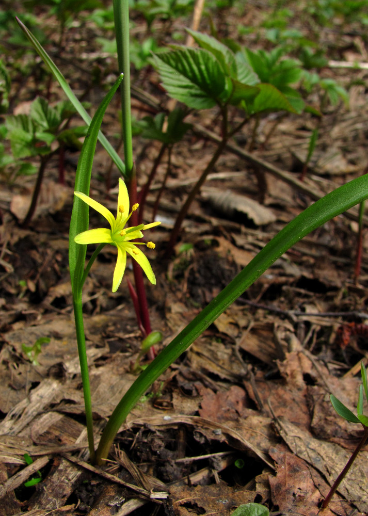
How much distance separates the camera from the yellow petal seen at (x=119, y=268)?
11.2 cm

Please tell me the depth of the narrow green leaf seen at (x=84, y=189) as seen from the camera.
11.4 cm

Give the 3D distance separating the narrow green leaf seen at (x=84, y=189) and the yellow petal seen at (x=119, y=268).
2.0 cm

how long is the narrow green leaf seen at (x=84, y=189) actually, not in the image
5.2 cm

